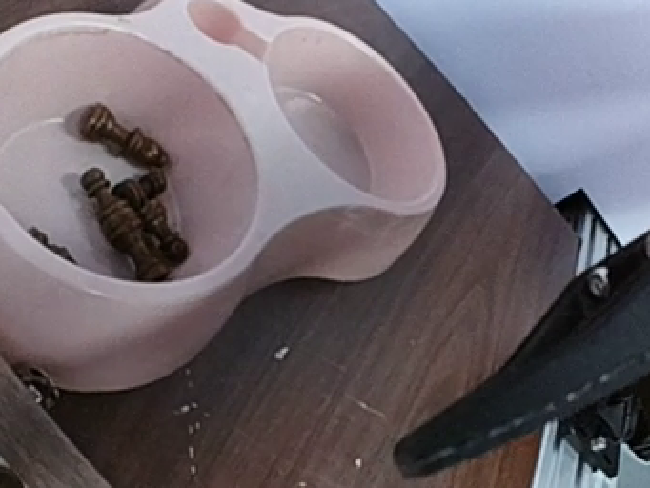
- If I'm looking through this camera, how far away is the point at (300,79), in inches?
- Roughly 15.3 inches.
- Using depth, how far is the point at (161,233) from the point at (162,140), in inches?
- Roughly 2.0 inches.
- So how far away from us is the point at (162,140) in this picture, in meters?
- Roughly 0.300 meters.
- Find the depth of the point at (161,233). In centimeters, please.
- Roughly 27.5 centimeters.
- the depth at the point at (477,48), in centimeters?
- Roughly 59.4 centimeters.
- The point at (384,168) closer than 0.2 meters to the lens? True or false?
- False.
